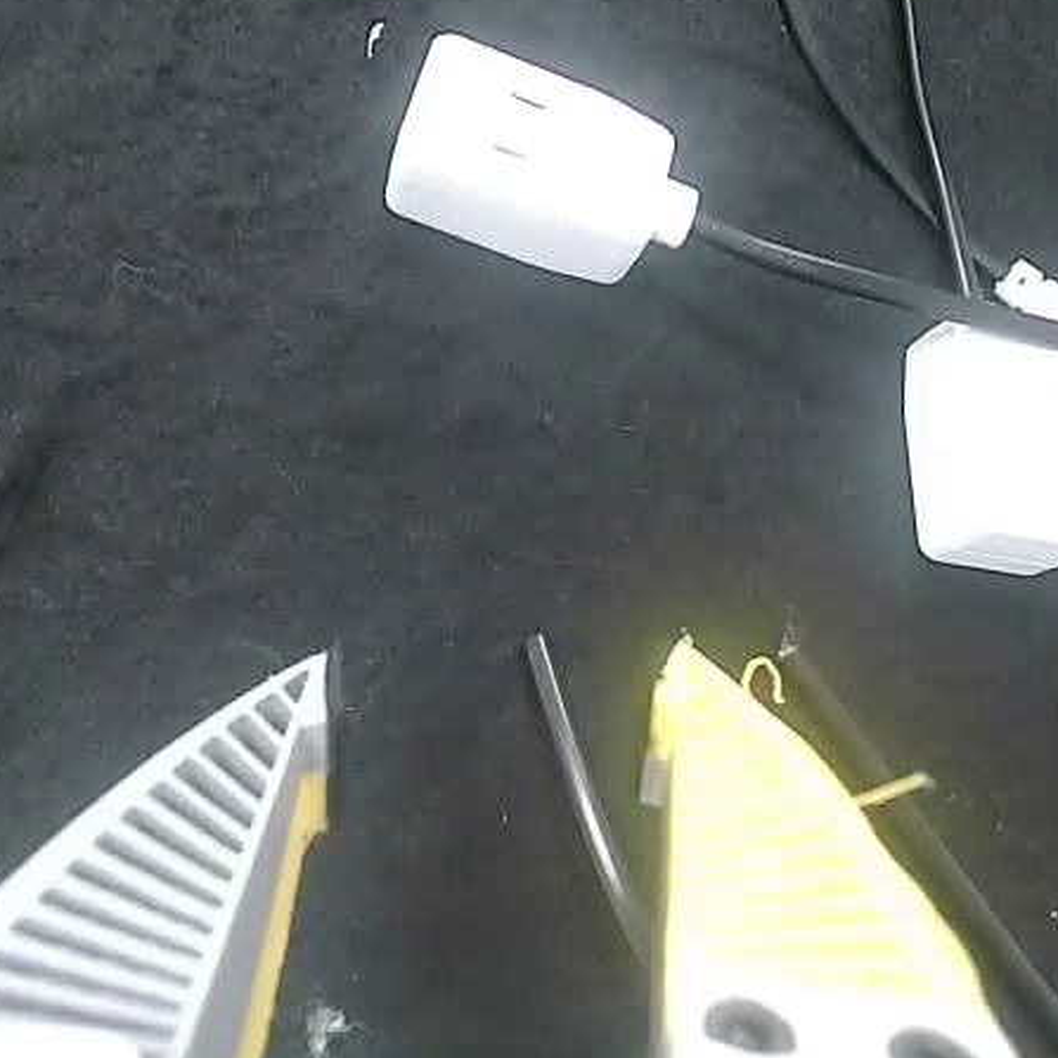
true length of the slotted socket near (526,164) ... 57 millimeters.
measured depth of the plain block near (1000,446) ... 203 millimeters.
